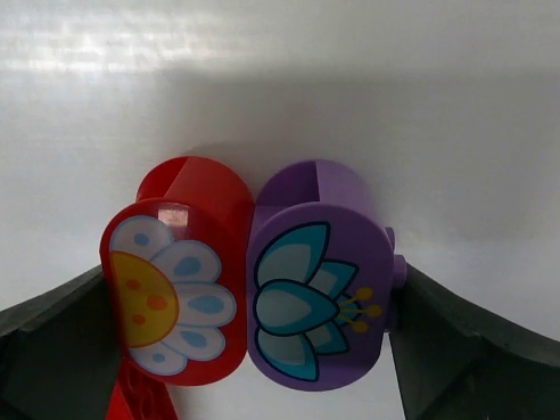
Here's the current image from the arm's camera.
The spot at x=141, y=62 — depth (inches)?
5.5 inches.
I want to know how far the spot at x=430, y=89 is from the camera. Give it in inches.
5.5 inches.
Determine the distance from the spot at x=430, y=89 to the spot at x=158, y=406. Give it in inches.
6.2 inches.
Distance from camera to the spot at x=359, y=290: does it exceed 3 inches? Yes or no?
Yes.
The spot at x=287, y=122 is it farther from camera than the spot at x=350, y=260? Yes or no?
Yes.
is the spot at x=158, y=406 behind the spot at x=288, y=163 depth-wise
Yes or no?
Yes.
